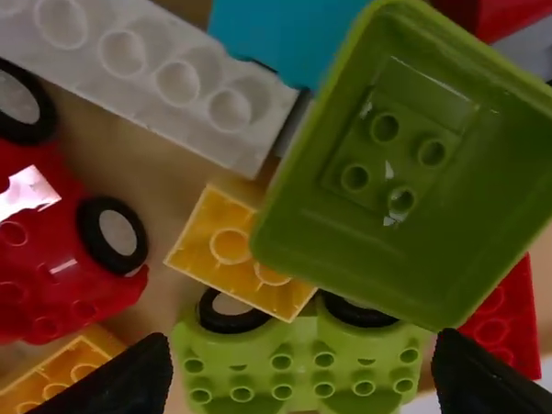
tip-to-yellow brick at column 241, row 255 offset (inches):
left 0.8, then up 0.4, then forward 1.2
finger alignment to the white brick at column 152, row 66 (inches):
left 1.7, then up 2.7
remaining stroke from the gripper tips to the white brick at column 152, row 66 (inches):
1.7
